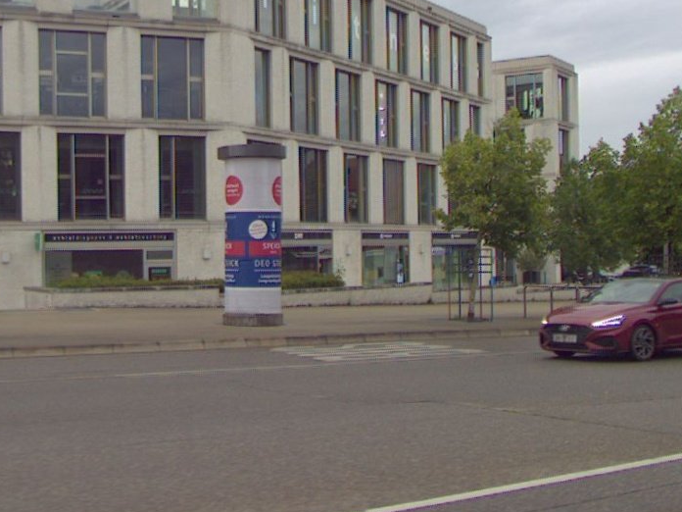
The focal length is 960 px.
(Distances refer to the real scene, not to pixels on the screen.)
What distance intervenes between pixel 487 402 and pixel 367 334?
1020 centimetres

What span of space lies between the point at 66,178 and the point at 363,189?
60.4ft

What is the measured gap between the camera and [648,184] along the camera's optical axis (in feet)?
99.8

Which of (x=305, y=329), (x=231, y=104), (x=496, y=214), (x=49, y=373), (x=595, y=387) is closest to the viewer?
(x=595, y=387)

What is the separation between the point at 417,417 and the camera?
9.54 metres

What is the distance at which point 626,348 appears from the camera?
60.5 ft

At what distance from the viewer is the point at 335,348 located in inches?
729

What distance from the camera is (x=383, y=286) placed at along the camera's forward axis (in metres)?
34.3

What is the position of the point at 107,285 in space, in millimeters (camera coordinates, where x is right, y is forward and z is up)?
(-6533, 26497, -811)

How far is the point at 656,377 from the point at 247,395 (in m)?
5.35

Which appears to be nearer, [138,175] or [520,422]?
[520,422]

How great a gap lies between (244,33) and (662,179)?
18.1 metres

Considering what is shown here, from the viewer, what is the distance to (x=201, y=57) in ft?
130

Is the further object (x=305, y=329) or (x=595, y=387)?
(x=305, y=329)

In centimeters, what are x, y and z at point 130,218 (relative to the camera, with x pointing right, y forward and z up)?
(-842, 3798, 146)

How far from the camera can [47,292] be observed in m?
25.5

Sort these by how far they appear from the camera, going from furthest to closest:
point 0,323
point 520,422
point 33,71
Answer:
1. point 33,71
2. point 0,323
3. point 520,422

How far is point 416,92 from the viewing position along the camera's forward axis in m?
57.2

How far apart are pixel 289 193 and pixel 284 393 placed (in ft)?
110

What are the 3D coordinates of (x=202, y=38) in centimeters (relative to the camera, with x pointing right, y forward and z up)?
(-573, 3954, 866)

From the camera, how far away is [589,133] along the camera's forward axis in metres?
31.8

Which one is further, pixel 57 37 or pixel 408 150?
pixel 408 150

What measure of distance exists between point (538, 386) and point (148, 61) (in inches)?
1163
